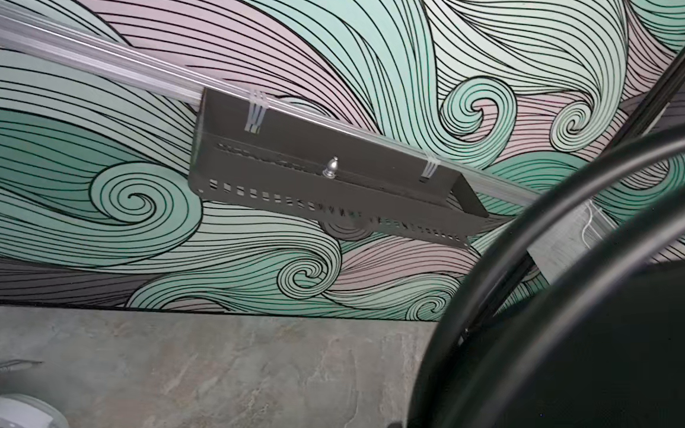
I'm trying to figure out if point (581, 194) or point (279, 369) is closer to the camera. Which? Return JSON.
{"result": "point (581, 194)"}

10 inches — is point (564, 142) closer than that to the camera? Return JSON.
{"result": false}

Depth check: which is nearer the camera, point (442, 10) or point (365, 166)? Return JSON.
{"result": "point (442, 10)"}

